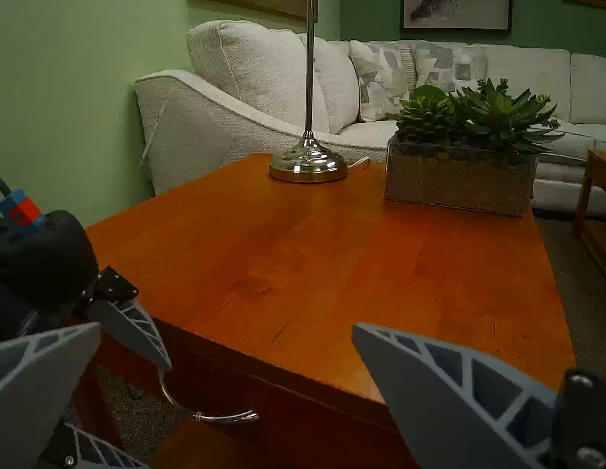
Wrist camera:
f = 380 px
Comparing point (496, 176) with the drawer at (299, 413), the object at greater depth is point (496, 176).
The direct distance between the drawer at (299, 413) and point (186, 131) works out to 87.3cm.
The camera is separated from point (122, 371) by 37.2cm.
